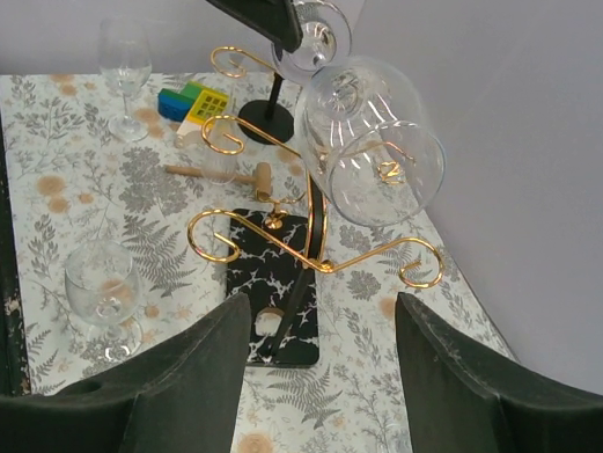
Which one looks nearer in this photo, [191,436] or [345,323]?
[191,436]

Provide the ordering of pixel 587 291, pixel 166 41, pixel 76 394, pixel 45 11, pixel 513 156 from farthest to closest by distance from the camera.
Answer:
1. pixel 166 41
2. pixel 45 11
3. pixel 513 156
4. pixel 587 291
5. pixel 76 394

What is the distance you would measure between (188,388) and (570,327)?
0.754 metres

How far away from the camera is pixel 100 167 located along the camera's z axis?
770mm

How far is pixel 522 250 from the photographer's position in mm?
740

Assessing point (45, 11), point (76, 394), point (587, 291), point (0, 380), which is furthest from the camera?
point (45, 11)

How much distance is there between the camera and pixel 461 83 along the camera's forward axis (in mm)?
803

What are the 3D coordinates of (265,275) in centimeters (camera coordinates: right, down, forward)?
(-5.5, 7.6, 71.0)

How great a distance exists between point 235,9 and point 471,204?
0.613 meters

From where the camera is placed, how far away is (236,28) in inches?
37.72

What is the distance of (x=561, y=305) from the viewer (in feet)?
2.259

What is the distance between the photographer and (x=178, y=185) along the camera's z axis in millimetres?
788

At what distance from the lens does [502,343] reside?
77.6 cm

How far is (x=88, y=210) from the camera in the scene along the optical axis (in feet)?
2.353

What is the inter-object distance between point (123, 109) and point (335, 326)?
21.61 inches

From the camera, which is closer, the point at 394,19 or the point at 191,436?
the point at 191,436

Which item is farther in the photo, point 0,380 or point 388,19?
point 388,19

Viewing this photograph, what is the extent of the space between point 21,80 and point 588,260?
983 millimetres

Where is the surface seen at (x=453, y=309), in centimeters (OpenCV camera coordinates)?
(27.0, 14.9, 79.0)

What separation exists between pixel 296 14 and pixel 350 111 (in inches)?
5.27

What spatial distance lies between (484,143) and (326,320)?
1.336 feet

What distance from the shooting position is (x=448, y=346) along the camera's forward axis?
95 mm

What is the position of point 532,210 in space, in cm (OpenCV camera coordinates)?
(37.3, -2.6, 71.1)
